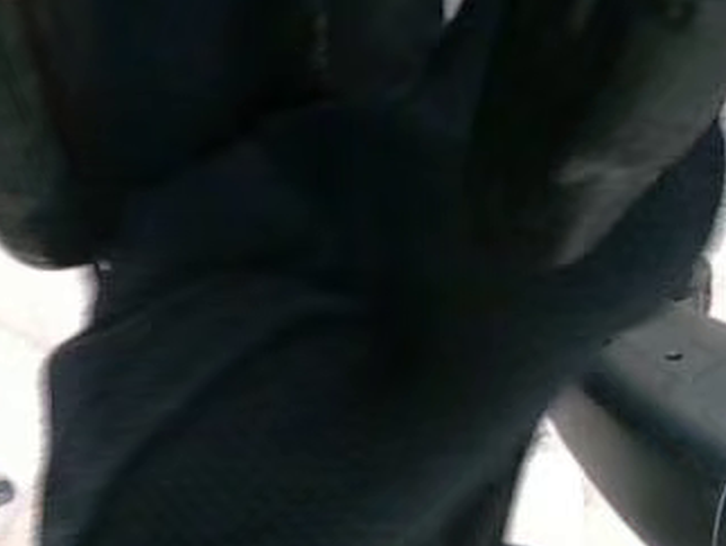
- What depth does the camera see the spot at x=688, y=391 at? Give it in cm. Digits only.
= 30.8
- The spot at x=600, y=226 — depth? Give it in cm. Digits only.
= 9.0
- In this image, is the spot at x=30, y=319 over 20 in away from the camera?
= Yes
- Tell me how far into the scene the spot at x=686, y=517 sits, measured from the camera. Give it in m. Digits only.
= 0.290
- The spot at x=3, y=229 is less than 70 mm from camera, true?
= No
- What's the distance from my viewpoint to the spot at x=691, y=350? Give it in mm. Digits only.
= 328
